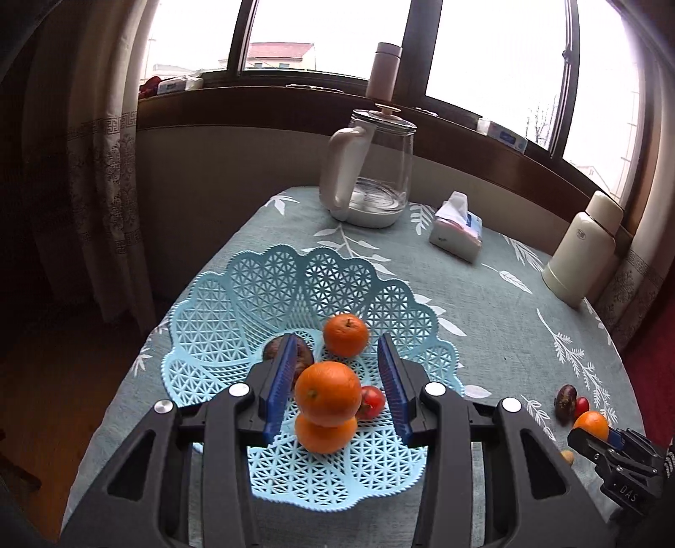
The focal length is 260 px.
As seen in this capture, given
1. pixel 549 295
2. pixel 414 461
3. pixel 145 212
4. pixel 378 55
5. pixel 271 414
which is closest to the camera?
pixel 271 414

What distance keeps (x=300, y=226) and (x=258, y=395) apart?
0.32 metres

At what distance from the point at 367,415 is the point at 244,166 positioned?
67.1 cm

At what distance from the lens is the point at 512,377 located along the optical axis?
0.761ft

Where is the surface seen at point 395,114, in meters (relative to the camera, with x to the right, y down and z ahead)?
(0.144, -0.387, 0.520)

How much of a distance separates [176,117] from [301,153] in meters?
0.42

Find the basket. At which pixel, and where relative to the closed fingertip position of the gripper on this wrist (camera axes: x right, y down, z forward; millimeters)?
(236, 304), offset (-83, -11, 79)

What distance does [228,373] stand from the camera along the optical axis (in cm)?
17.6

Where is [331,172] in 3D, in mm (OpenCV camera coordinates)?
(-4, -147, 347)

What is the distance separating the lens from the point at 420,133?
53.7 cm

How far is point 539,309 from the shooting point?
0.34 metres

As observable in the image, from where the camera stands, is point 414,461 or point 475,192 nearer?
point 414,461

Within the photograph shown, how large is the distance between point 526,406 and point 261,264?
32.0 centimetres

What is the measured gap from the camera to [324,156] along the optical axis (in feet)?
1.97

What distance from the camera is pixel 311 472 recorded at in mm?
127

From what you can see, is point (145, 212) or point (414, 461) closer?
point (414, 461)

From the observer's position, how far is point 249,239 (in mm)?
320

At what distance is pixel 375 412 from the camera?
171 millimetres
